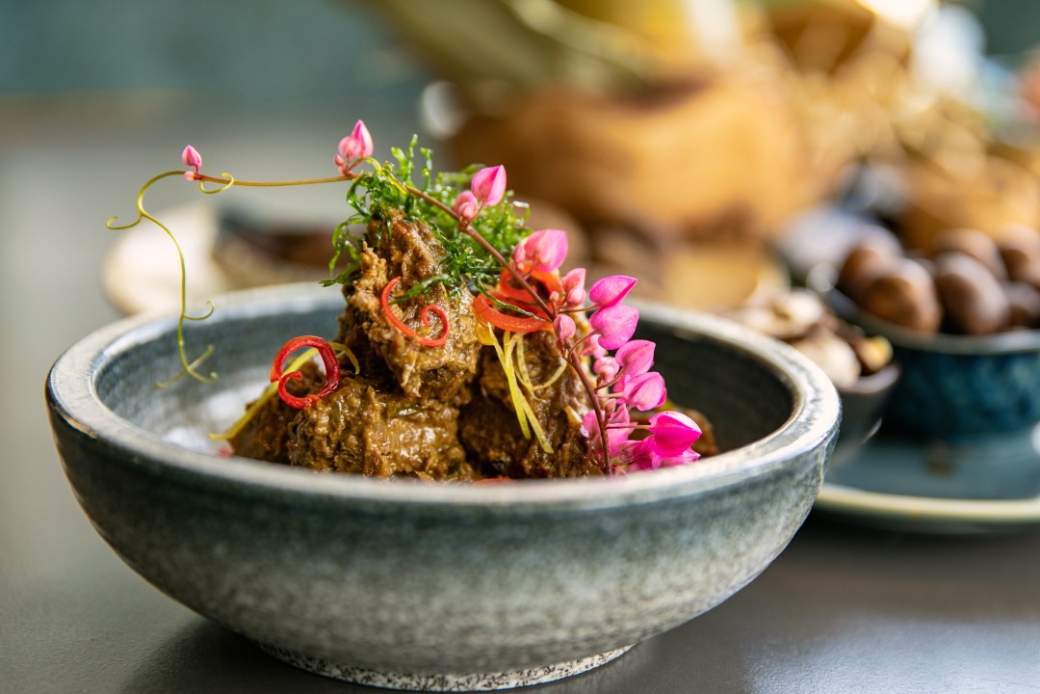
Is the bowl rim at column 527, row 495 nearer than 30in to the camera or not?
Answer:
Yes
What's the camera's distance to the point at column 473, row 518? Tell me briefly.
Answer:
I'd estimate 12.1in.
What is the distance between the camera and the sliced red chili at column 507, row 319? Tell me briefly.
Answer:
Roughly 14.5in from the viewpoint.
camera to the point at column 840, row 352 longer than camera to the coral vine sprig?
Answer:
Yes
